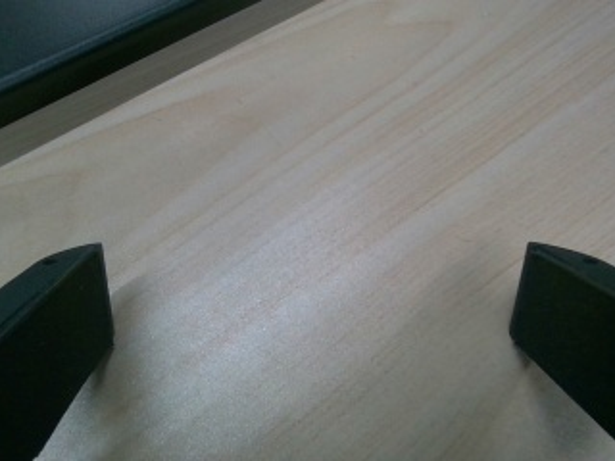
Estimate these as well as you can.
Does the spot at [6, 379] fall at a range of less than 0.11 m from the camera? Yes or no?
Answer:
Yes.
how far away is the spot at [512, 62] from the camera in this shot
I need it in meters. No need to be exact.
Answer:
0.16 m.
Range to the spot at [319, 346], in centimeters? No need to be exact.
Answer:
11 cm.
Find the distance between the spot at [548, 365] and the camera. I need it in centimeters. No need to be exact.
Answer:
9 cm.
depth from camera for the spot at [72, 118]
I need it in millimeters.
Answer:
140 mm.
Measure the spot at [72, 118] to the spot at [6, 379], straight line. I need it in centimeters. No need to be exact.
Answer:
11 cm.
